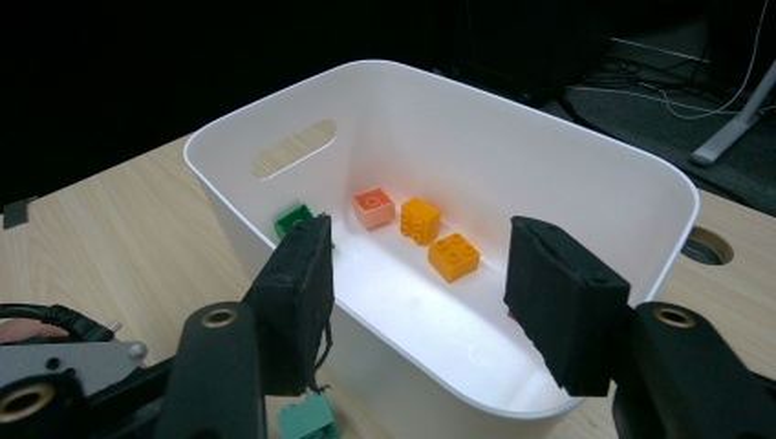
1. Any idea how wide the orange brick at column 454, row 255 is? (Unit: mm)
Approximately 37 mm.
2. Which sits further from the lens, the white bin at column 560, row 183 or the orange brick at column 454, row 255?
The orange brick.
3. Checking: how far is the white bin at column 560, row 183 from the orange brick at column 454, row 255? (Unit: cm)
Approximately 10.3 cm.
